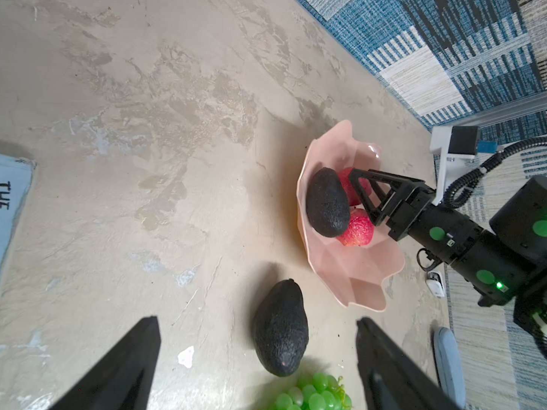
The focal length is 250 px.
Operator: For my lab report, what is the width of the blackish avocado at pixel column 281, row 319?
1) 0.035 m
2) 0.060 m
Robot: 2) 0.060 m
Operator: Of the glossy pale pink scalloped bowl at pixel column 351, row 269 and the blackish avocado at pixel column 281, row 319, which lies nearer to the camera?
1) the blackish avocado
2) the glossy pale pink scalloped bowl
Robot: 1) the blackish avocado
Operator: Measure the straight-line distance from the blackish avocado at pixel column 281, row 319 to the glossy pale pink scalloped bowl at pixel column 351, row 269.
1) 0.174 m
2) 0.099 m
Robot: 1) 0.174 m
